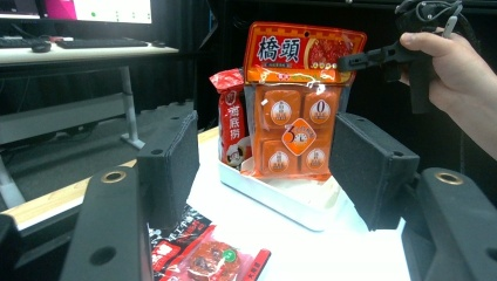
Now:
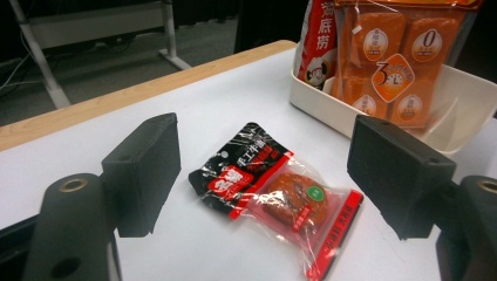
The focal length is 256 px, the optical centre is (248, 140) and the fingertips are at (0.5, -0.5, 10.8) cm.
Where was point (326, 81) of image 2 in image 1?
[242, 163]
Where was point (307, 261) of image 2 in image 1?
out of view
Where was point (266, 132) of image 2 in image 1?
[194, 209]
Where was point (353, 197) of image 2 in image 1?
[262, 254]
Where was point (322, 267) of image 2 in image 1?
out of view
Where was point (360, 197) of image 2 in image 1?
[268, 254]
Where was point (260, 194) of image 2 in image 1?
[184, 263]
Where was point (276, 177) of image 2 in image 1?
[198, 246]
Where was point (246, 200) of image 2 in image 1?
[172, 270]
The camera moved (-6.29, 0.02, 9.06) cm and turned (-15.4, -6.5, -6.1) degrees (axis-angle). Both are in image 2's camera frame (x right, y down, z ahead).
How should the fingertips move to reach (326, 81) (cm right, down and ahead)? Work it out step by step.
Same point in image 1: (242, 163)
Lens distortion: small
Corrected for the turn = (242, 163) rotated by (15.4, 6.5, 6.1) degrees = (273, 94)
Parallax in x = 273 - 326 = -53 px
Pixels from centre = 273 - 248 = 25 px
Depth = (focal length × move right - pixels from centre × move ahead) / parallax = (256 × (-6.29) - 25 × 9.06) / (-53) = (-1610.24 - 226.5) / (-53) = -1836.74 / (-53) = 34.7 cm
Right of the camera ≈ 10.7 cm
Down from the camera ≈ -8.1 cm
Offset = (right, down, depth) - fingertips = (10.7, -8.1, 34.7) - (0.5, -0.5, 10.8) = (10.2, -7.6, 23.9) cm
If I closed now, would that point be between the fingertips? no
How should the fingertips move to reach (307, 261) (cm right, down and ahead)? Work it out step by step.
Same point in image 1: out of view, so can't triangulate
Estimated depth ≈ 21.4 cm
Right of the camera = (x - centre x) × depth / focal length = (307 - 248) × 21.4 / 256 = 4.9 cm
Down from the camera = (y - centre y) × depth / focal length = (261 - 140) × 21.4 / 256 = 10.1 cm
Offset = (right, down, depth) - fingertips = (4.9, 10.1, 21.4) - (0.5, -0.5, 10.8) = (4.4, 10.6, 10.6) cm
If I closed now, would that point be between the fingertips? no
